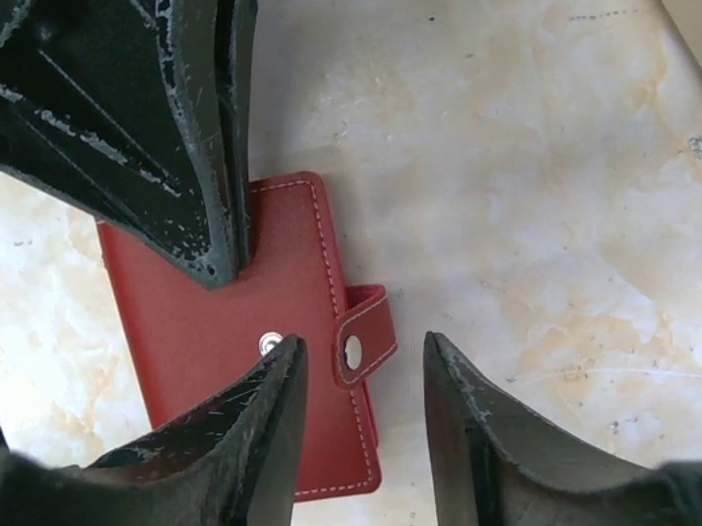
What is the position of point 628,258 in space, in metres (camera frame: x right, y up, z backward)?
(0.095, 0.002, -0.194)

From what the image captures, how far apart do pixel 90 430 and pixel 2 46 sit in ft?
0.48

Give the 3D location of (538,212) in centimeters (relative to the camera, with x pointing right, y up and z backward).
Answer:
(6.3, 1.7, -19.3)

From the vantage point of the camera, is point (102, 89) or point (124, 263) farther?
point (124, 263)

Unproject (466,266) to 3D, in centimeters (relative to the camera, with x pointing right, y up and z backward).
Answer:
(4.0, -0.1, -19.8)

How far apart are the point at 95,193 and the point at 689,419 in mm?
209

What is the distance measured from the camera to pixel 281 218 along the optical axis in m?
0.18

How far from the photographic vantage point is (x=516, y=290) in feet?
0.65

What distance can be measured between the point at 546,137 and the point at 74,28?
0.14m

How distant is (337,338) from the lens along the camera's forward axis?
6.48 inches

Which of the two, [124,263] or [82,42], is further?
[124,263]

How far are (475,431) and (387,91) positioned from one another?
5.18 inches

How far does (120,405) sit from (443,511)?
0.14 meters

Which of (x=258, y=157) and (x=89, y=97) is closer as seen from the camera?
(x=89, y=97)

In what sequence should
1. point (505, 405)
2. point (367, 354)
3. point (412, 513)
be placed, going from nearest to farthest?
point (505, 405) < point (367, 354) < point (412, 513)

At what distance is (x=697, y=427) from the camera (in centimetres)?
20.3

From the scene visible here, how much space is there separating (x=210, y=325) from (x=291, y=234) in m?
0.04

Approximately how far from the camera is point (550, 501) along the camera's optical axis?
0.04m

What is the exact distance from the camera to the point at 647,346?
0.20 meters

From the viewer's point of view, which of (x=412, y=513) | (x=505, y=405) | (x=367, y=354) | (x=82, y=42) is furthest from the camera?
(x=412, y=513)

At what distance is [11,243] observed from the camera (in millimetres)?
206

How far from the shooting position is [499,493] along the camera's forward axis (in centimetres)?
6.2

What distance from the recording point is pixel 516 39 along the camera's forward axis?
0.601ft
